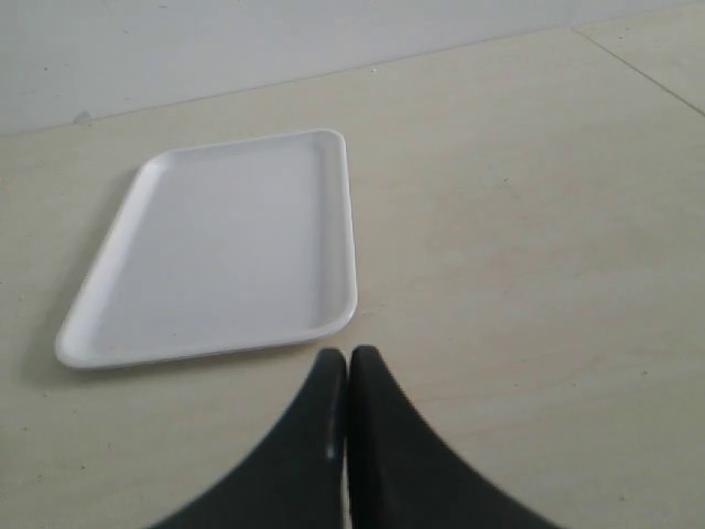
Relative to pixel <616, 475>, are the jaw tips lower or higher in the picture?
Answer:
higher
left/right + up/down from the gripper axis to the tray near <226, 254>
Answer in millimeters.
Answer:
89 mm to the left, 80 mm down
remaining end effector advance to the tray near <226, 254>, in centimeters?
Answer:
~27.9 cm
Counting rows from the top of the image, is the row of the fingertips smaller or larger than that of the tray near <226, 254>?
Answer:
larger
